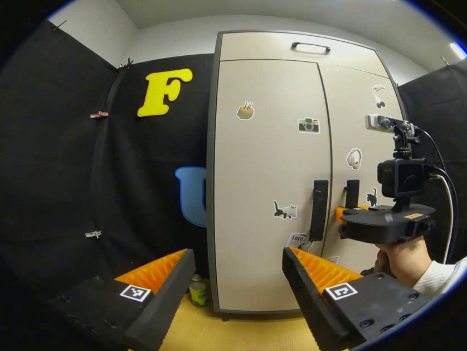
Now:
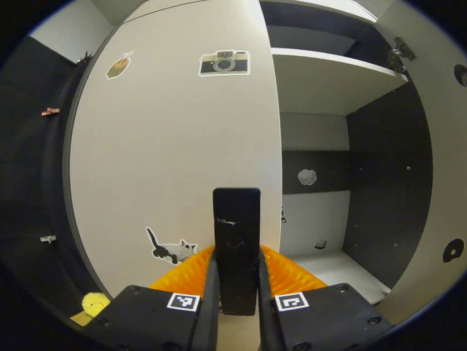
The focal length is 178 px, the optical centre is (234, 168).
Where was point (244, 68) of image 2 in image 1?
[317, 130]
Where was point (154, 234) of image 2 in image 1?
[277, 204]
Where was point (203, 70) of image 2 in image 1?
[299, 128]
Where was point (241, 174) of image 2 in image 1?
[317, 176]
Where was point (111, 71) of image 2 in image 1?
[240, 114]
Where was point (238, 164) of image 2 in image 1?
[316, 173]
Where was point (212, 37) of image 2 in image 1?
[301, 106]
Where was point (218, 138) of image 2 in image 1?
[308, 162]
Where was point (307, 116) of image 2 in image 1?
hidden
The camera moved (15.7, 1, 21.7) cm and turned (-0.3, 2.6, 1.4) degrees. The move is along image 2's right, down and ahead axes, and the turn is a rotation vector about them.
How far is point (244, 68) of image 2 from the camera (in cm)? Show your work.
Match in image 1: (317, 130)
Lens distortion: too large to triangulate
Depth ≈ 15.3 cm
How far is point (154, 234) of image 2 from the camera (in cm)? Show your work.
Match in image 1: (277, 204)
Lens distortion: too large to triangulate
Depth ≈ 15.5 cm
